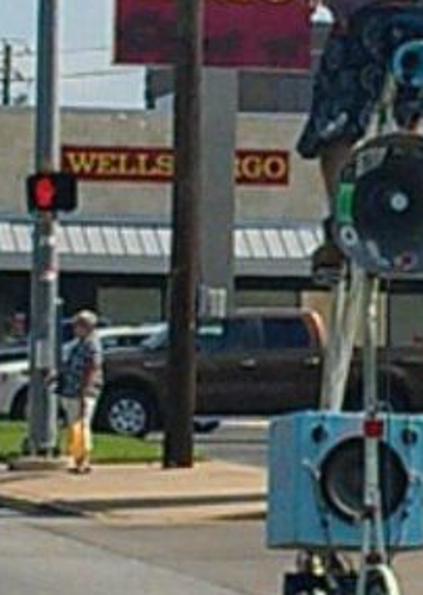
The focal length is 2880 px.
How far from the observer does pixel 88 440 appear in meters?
29.9

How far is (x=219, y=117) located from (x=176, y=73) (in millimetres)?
22623

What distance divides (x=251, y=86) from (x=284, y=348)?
111 feet

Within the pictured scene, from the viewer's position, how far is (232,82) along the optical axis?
174ft

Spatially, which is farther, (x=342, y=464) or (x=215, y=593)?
(x=215, y=593)

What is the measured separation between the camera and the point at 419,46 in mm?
10272

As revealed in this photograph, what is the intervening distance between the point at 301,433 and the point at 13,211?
1991 inches

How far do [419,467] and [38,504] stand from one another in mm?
16056

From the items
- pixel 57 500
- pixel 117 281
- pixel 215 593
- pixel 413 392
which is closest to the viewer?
pixel 215 593

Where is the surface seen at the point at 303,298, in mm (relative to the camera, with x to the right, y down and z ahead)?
(1898, 22, 59543)

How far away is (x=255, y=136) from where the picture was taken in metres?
60.8

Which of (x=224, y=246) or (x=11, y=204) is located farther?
(x=11, y=204)

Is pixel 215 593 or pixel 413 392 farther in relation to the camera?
pixel 413 392

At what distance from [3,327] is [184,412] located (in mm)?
29784

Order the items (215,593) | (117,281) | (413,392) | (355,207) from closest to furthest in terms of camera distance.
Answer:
(355,207)
(215,593)
(413,392)
(117,281)

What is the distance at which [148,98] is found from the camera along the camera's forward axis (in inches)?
2795

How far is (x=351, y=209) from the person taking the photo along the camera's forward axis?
10210 millimetres

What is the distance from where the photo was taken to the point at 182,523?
24.5m

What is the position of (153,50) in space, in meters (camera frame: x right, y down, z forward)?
(-1.13, -4.76, 55.48)

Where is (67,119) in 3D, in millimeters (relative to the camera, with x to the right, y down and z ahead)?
(-2991, -3707, 59865)

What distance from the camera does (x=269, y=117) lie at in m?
61.1

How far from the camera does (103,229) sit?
59718 millimetres

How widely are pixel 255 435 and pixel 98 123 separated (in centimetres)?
1666
